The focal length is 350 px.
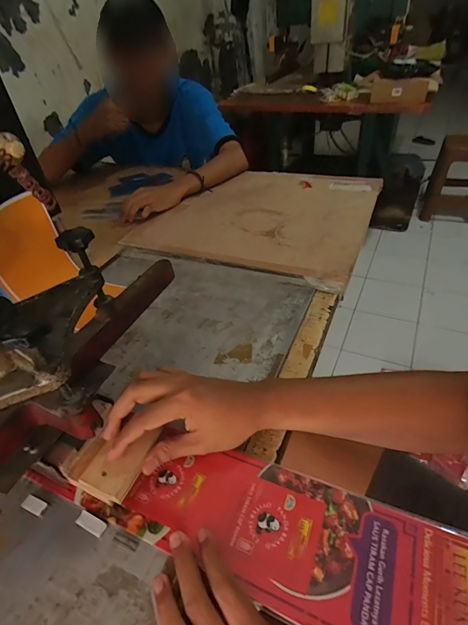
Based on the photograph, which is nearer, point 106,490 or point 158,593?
point 158,593

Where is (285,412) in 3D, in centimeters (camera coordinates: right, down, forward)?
(5.3, 10.3, 36.0)

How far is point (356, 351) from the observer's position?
5.375 feet

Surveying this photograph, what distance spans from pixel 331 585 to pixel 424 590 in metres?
0.069

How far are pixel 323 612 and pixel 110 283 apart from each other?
559 millimetres

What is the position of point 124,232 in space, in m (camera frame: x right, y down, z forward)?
(-0.252, -0.183, 0.799)

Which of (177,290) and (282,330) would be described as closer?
(282,330)

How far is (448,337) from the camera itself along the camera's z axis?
170.7 centimetres

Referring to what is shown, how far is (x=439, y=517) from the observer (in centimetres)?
48.2

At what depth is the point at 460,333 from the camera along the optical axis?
1730mm

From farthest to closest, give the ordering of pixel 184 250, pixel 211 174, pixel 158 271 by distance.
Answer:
1. pixel 211 174
2. pixel 184 250
3. pixel 158 271

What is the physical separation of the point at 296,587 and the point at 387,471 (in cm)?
29.4

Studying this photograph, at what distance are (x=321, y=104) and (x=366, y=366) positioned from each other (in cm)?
158.1

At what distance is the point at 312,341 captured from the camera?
1.593 feet

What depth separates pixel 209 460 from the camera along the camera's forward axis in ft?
1.184

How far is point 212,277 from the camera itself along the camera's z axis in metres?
0.619

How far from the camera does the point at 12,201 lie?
0.509 m

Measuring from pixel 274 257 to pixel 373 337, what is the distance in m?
1.243

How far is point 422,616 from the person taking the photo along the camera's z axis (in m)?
0.256

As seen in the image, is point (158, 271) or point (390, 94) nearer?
point (158, 271)

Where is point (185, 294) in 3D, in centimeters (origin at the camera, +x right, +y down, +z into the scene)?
(-8.2, -3.0, 58.9)

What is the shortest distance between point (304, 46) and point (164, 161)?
186.5 centimetres

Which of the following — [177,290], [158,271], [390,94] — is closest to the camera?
[158,271]
